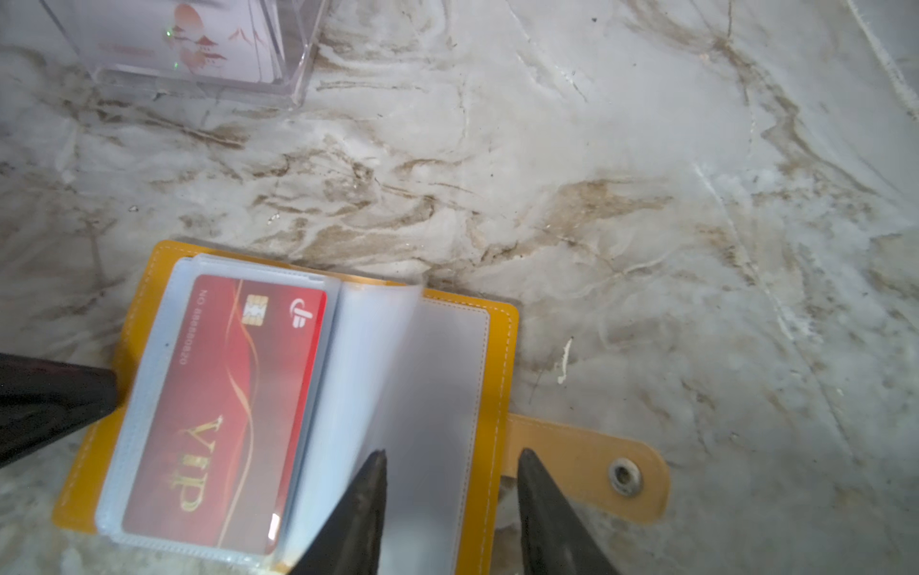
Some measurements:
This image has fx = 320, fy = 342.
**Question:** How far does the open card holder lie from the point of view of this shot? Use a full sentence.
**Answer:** Seen from the camera, the open card holder lies at a depth of 13.0 centimetres.

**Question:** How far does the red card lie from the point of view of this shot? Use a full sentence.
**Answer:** Seen from the camera, the red card lies at a depth of 11.7 centimetres.

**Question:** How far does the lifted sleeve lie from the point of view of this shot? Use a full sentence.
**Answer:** Seen from the camera, the lifted sleeve lies at a depth of 12.3 centimetres.

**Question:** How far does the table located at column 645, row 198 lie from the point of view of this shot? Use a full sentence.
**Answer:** Seen from the camera, the table lies at a depth of 15.7 centimetres.

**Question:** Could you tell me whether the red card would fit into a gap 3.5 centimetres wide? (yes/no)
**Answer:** no

